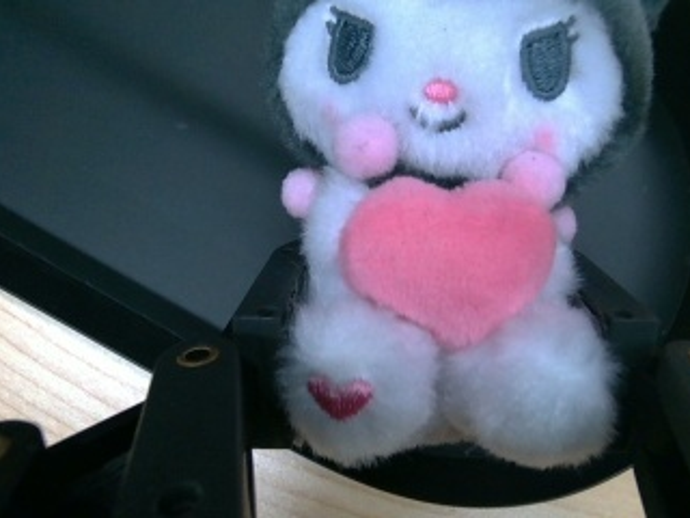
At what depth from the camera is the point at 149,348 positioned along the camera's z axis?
0.127 metres

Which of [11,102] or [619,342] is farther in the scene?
[11,102]

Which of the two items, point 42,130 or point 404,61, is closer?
point 404,61

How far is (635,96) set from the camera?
0.064m

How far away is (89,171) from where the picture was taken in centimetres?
15.0

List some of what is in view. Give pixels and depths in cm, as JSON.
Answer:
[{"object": "black oval tray", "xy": [91, 139], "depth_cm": 15.1}, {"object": "small plush toy", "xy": [447, 238], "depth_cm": 5.7}]

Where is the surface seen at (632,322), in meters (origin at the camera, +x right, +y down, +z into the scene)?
(0.045, 0.010, 0.069)

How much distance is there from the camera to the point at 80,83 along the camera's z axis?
15.2cm

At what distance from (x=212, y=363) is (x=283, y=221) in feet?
0.262

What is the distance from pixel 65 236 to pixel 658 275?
183mm

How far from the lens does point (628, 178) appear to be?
13.9 centimetres

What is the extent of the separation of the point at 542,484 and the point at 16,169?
17.6 cm

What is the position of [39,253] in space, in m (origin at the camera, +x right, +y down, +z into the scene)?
(-0.090, -0.002, 0.147)

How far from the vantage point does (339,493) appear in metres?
0.142

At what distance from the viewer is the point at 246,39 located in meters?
0.148

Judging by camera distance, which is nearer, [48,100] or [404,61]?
[404,61]

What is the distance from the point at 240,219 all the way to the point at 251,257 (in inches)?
0.49

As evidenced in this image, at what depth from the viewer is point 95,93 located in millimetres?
151
